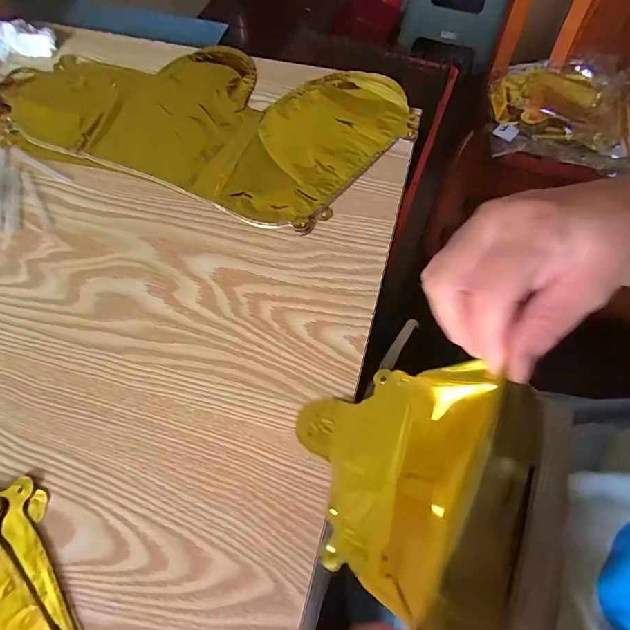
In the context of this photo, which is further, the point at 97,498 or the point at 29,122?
the point at 29,122

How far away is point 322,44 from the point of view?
0.817m

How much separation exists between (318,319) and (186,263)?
0.131 metres

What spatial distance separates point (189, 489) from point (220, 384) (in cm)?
7.6

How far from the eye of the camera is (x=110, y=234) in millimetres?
378

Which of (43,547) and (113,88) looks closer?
(43,547)

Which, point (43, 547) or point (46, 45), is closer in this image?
point (43, 547)

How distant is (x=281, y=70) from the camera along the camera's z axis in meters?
0.466

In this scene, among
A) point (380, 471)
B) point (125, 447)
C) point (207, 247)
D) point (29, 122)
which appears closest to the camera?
point (380, 471)

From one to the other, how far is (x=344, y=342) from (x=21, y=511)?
256 millimetres

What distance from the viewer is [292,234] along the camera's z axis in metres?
0.368

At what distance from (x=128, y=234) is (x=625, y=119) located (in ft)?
2.896

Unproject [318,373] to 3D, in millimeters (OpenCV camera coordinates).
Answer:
(3, 45, 314)

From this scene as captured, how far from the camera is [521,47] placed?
126.3 centimetres

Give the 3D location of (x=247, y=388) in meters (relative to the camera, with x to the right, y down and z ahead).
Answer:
(-0.052, 0.057, 0.313)

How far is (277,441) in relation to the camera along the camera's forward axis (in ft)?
0.970

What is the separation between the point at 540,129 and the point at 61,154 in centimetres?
76.2

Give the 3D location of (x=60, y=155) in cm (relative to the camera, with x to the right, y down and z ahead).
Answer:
(-26.3, -16.5, 41.8)

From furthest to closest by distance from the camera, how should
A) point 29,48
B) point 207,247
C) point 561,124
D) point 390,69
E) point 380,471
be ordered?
point 390,69
point 561,124
point 29,48
point 207,247
point 380,471

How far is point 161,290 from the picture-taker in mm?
351

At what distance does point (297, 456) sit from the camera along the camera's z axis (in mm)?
291

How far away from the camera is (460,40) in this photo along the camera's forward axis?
1596 mm

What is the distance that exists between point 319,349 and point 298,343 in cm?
1.8
